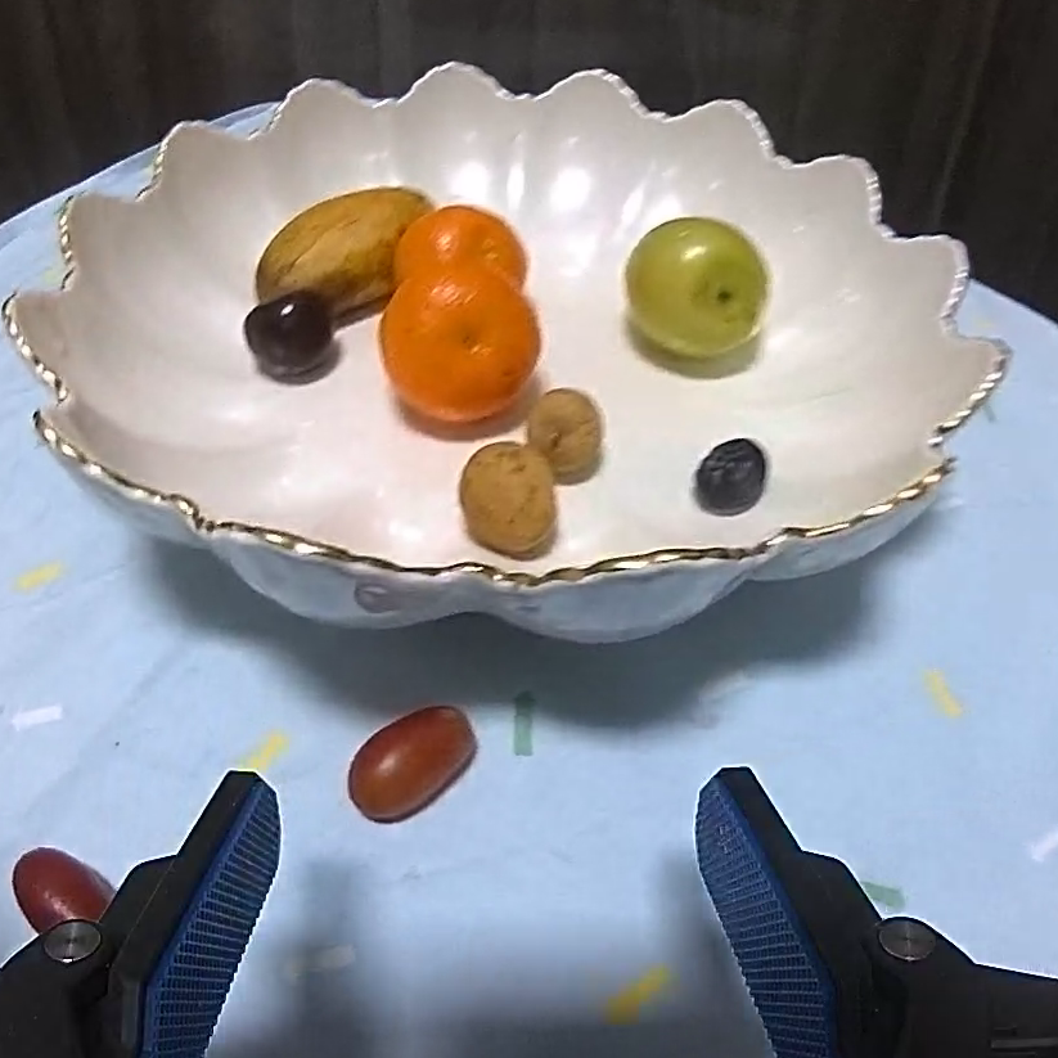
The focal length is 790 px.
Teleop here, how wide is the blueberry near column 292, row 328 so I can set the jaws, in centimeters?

2.7

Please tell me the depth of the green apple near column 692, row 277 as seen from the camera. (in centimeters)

23.0

